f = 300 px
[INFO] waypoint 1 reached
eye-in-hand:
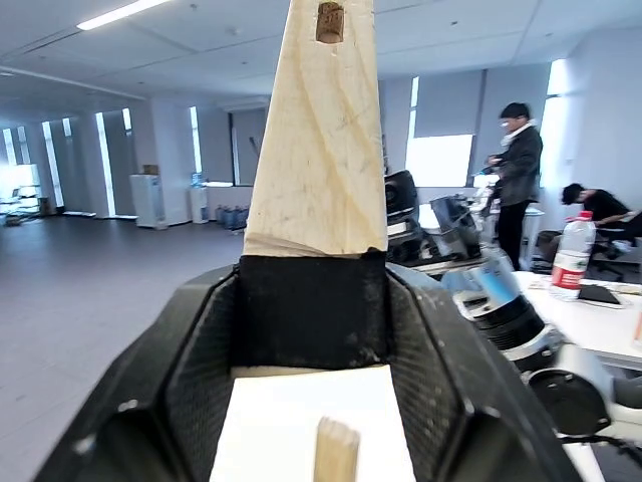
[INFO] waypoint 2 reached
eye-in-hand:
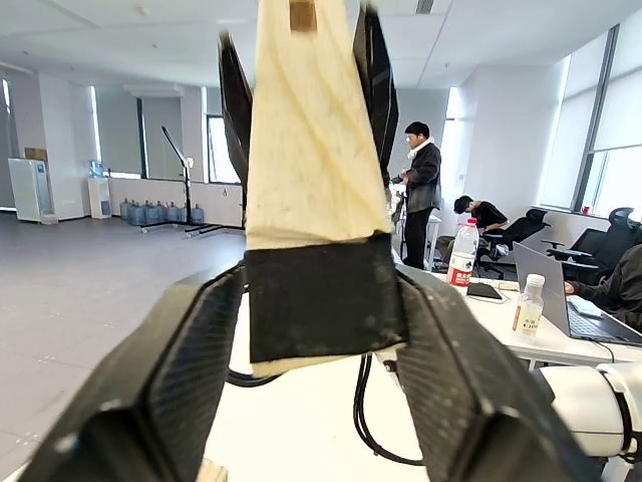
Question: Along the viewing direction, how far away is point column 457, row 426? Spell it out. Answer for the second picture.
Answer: eight centimetres

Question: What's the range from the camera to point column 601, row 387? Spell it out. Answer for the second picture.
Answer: twenty-seven centimetres

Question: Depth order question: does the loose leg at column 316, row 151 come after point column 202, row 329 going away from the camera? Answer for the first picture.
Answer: yes

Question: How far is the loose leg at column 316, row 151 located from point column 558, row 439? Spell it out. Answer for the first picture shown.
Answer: nine centimetres

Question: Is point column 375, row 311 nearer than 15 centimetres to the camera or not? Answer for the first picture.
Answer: yes

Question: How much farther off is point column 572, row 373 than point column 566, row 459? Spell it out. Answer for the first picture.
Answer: twenty-two centimetres

